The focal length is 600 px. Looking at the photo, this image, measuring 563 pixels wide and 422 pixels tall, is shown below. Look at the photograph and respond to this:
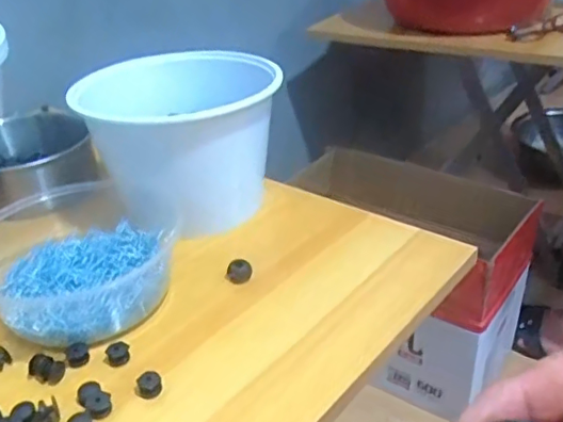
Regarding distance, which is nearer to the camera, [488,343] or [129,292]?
[129,292]

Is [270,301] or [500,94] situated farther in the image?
[500,94]

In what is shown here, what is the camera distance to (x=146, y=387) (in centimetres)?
34.3

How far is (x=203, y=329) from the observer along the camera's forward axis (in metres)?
0.405

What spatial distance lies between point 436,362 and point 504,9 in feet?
1.937

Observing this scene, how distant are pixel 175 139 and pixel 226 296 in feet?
0.391

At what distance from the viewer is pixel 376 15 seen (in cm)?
148.4

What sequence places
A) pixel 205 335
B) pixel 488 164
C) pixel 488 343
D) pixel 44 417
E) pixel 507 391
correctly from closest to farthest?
pixel 507 391 < pixel 44 417 < pixel 205 335 < pixel 488 343 < pixel 488 164

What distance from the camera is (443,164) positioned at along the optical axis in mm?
1495

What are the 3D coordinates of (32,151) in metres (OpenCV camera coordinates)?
(-0.253, -0.060, 0.611)

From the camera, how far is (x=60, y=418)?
1.089ft

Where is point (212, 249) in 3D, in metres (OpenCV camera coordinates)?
(-0.054, 0.030, 0.469)

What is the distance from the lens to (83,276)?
426mm

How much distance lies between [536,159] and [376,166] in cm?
64.3

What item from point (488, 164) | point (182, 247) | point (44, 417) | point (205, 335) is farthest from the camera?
point (488, 164)

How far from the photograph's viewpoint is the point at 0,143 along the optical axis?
58.2cm

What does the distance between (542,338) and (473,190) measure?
0.305 meters

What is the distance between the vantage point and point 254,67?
52.5 cm

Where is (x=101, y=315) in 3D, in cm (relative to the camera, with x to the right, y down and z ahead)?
(-11.7, 6.8, 39.1)

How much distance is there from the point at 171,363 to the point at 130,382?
2.8 centimetres

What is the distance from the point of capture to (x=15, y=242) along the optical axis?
53.8cm

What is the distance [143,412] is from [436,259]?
23.2 cm

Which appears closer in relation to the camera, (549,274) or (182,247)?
(182,247)
